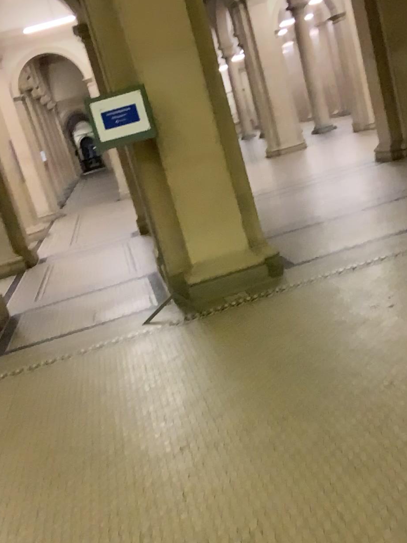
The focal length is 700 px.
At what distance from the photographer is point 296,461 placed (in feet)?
9.41

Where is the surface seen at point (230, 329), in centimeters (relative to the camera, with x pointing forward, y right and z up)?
(491, 19, -40)

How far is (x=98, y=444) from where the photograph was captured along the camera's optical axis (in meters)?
3.60

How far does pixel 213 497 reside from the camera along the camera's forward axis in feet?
9.09

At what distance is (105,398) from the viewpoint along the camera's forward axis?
4243 millimetres

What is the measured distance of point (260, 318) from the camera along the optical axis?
4.93 meters

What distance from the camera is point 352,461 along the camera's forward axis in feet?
8.98

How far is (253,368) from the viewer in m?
4.05

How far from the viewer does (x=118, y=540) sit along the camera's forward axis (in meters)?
2.66

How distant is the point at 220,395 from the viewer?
3.80 m
